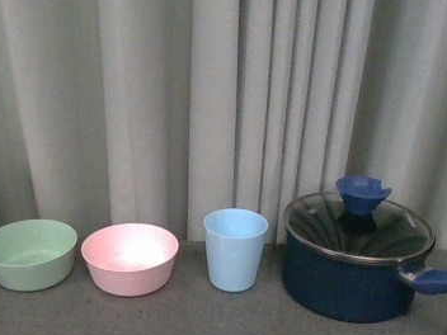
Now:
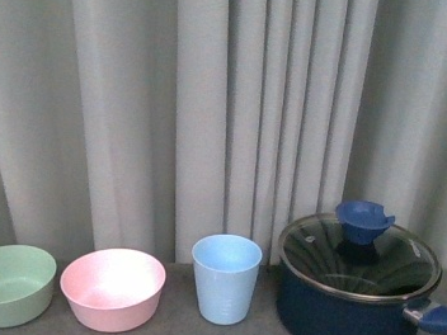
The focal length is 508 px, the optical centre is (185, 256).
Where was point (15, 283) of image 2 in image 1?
[38, 255]
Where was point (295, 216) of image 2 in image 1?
[299, 196]
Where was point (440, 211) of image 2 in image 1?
[437, 194]
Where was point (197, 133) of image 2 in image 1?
[209, 116]
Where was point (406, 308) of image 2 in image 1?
[402, 271]
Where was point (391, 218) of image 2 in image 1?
[388, 190]
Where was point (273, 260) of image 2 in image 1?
[279, 239]
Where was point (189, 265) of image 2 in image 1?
[201, 242]
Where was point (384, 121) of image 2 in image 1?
[382, 107]
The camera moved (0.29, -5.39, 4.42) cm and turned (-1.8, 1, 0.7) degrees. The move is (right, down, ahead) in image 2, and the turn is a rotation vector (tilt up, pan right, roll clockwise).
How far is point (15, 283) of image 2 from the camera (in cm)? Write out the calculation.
Same point in image 1: (38, 255)
Lens distortion: small
Corrected for the turn = (38, 255) rotated by (1.8, -1, -0.7) degrees = (28, 241)
Parallax in y = 241 − 283 = -42 px
Pixels from centre = 241 − 256 = -15 px
Depth = (focal length × move down − pixels from centre × move ahead) ÷ parallax = (508 × (-5.39) − (-15) × 4.42) ÷ (-42) = (-2738.12 − (-66.3)) ÷ (-42) = -2671.82 ÷ (-42) = 63.6 cm
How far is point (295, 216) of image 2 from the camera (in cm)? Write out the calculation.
Same point in image 1: (299, 196)
Lens distortion: small
Corrected for the turn = (299, 196) rotated by (1.8, -1, -0.7) degrees = (289, 179)
Parallax in y = 179 − 216 = -37 px
Pixels from centre = 179 − 256 = -77 px
Depth = (focal length × move down − pixels from centre × move ahead) ÷ parallax = (508 × (-5.39) − (-77) × 4.42) ÷ (-37) = (-2738.12 − (-340.34)) ÷ (-37) = -2397.78 ÷ (-37) = 64.8 cm
